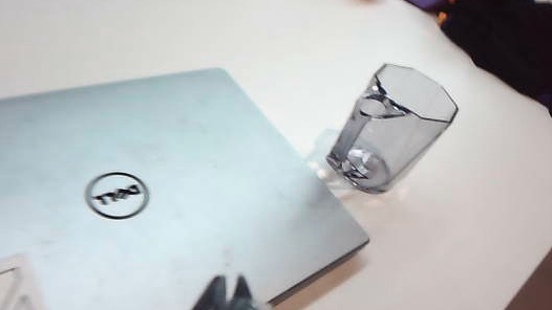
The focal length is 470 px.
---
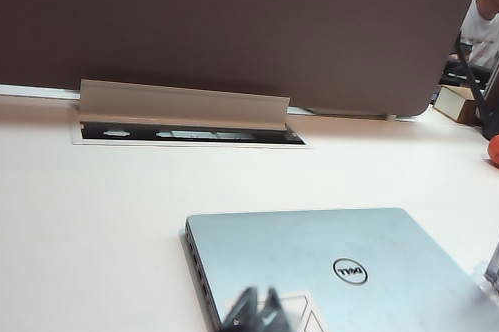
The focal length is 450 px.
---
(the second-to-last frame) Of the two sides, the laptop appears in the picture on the left.
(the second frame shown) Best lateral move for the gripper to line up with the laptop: right.
